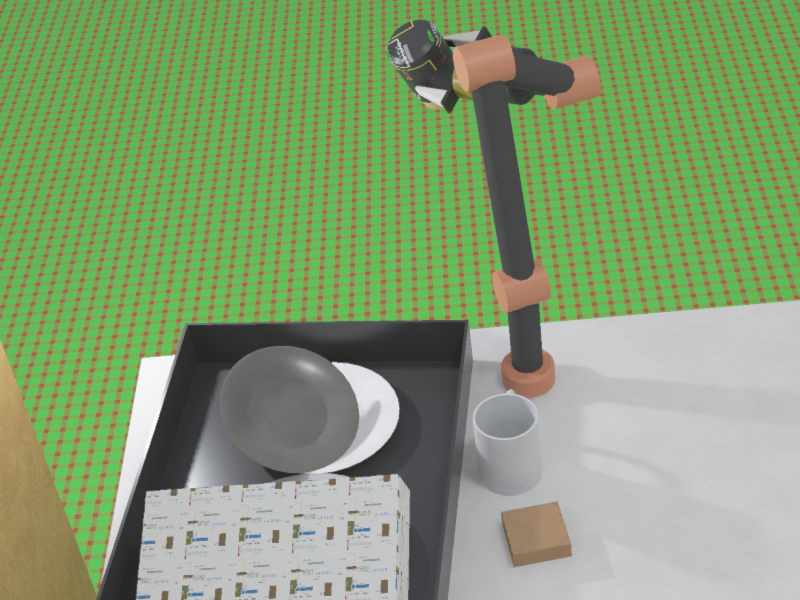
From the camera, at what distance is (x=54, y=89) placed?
4.21m

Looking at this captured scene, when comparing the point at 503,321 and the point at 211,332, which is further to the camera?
the point at 503,321

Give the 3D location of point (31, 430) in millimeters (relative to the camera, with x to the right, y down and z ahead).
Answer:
(-557, 197, 2290)

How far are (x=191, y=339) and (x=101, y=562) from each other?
890 millimetres

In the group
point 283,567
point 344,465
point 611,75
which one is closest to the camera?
point 283,567

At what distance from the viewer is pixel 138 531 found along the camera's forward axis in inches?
74.89

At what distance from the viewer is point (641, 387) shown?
203.5cm

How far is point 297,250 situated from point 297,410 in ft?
5.08

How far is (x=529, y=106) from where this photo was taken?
3880mm

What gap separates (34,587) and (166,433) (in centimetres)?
40.1

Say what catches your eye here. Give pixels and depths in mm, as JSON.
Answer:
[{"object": "jar", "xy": [421, 57], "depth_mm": 2022}, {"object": "plate", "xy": [289, 409], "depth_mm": 2004}]

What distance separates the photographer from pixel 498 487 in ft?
6.26

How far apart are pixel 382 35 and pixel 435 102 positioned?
88.38 inches

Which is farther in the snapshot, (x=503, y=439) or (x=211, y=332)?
(x=211, y=332)

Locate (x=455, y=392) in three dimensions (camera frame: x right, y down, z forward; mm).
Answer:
(76, 126, 2063)

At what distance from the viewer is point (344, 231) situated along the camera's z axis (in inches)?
140.36

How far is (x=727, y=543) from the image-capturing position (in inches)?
71.55

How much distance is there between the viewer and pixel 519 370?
2.03 metres
